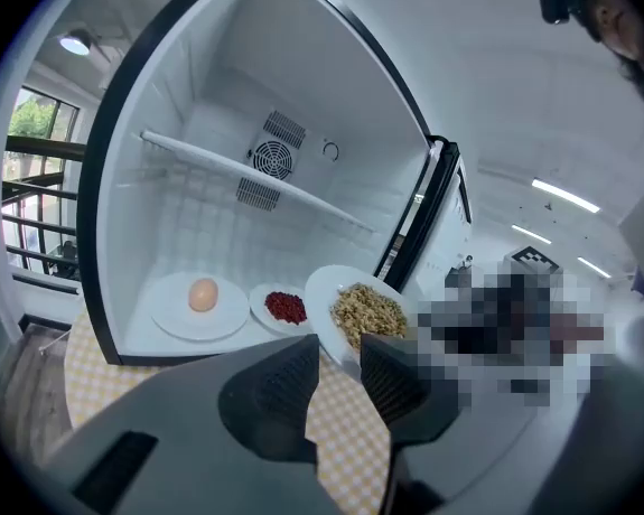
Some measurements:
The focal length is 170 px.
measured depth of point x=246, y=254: 37.7 centimetres
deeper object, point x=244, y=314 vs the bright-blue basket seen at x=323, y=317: Not in view
